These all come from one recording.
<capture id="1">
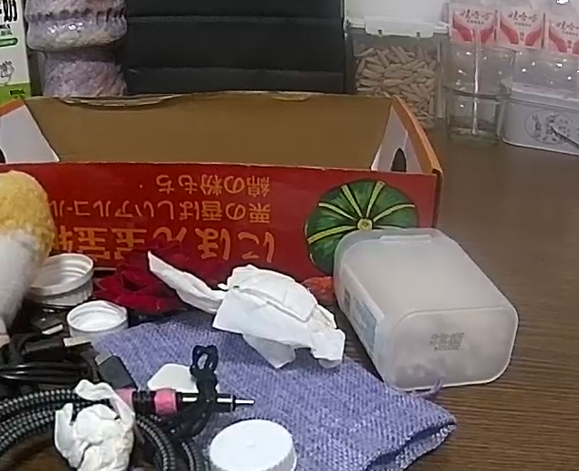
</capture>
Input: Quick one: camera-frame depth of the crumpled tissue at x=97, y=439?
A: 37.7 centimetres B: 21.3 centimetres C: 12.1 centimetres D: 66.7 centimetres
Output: B
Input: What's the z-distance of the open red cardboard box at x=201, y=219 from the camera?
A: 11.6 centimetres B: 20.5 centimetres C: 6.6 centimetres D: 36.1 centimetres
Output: D
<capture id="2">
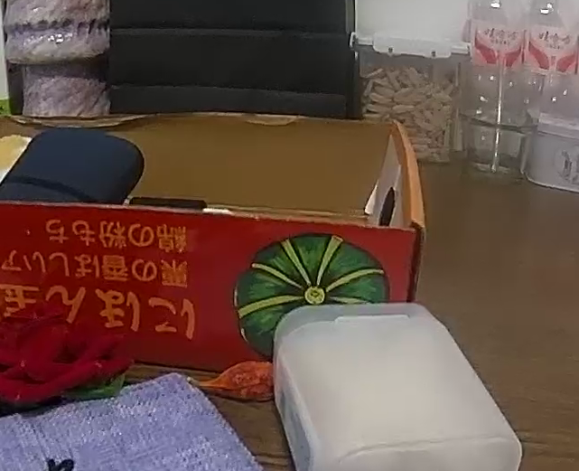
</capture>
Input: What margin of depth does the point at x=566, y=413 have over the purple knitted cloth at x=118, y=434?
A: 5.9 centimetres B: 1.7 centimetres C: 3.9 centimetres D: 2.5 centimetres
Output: C
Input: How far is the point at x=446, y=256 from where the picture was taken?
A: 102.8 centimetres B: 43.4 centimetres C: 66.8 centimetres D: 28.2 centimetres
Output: B
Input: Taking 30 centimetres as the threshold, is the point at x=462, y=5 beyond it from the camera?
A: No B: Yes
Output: B
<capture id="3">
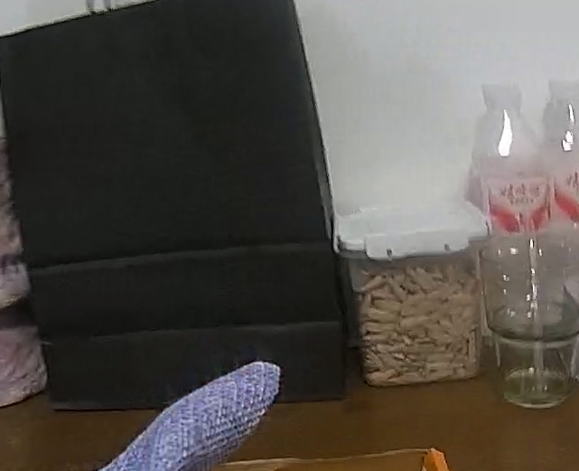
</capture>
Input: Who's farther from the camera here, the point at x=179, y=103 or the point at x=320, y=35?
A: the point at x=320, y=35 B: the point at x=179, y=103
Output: A
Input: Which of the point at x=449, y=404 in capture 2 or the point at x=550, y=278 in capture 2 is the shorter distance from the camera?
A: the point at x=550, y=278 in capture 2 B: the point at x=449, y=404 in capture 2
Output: B
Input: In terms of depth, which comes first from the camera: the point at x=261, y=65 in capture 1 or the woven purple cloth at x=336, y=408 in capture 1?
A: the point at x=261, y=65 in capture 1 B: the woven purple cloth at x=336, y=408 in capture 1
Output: B
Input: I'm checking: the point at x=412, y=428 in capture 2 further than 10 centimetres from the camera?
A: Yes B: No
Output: A
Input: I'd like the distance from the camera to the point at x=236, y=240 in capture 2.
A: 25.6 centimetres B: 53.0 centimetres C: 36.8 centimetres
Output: A
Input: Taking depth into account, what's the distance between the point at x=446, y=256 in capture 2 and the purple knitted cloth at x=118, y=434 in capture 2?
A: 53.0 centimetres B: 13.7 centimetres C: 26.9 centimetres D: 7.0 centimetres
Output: C
